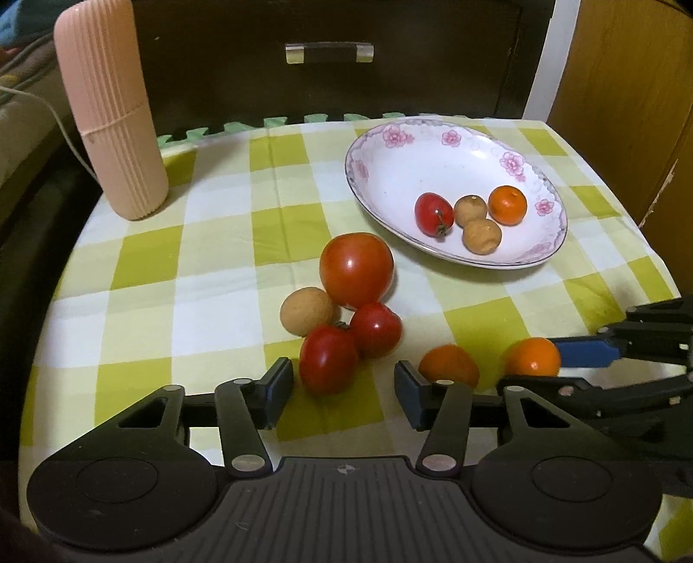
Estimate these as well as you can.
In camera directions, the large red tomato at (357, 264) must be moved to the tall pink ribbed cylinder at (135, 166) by 0.164 m left, 0.080 m up and 0.021 m forward.
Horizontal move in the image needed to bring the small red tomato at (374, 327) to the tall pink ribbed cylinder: left.
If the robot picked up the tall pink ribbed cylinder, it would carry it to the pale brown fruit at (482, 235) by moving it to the right in the frame.
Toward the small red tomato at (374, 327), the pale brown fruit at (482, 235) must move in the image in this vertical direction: down.
